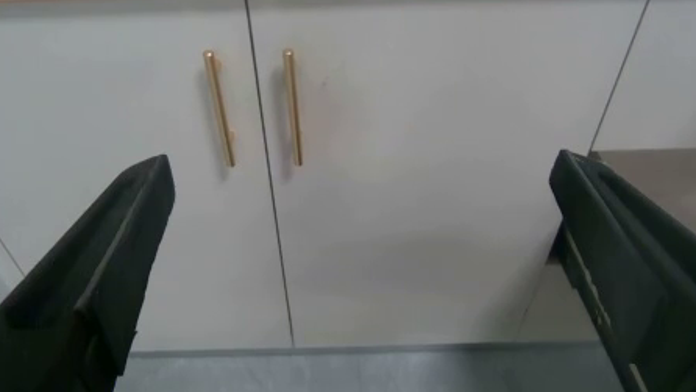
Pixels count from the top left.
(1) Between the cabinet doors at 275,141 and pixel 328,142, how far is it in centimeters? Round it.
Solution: Looks like 6 centimetres.
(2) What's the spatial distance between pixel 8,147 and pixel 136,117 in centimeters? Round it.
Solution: 17 centimetres or so.
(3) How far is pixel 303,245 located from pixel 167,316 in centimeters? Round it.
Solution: About 28 centimetres apart.
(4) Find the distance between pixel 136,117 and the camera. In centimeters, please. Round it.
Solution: Its depth is about 55 centimetres.
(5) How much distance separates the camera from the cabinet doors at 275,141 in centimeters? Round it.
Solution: 59 centimetres from the camera.
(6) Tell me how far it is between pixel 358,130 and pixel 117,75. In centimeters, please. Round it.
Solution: I'd say 27 centimetres.
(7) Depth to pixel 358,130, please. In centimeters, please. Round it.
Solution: Pixel 358,130 sits about 58 centimetres away.
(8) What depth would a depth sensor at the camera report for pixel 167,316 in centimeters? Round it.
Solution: About 81 centimetres.
